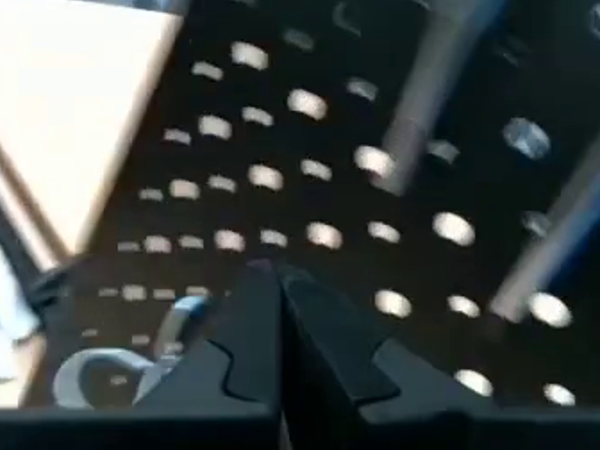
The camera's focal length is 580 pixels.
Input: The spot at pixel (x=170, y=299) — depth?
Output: It's roughly 0.199 meters from the lens.
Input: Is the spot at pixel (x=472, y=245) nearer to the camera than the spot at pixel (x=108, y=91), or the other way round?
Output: That would be the spot at pixel (x=472, y=245).
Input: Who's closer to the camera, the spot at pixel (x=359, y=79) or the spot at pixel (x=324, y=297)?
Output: The spot at pixel (x=324, y=297) is closer to the camera.
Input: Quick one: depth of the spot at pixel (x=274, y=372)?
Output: Close to 0.066 meters.
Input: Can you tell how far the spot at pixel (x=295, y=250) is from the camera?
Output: Somewhere near 0.167 meters.
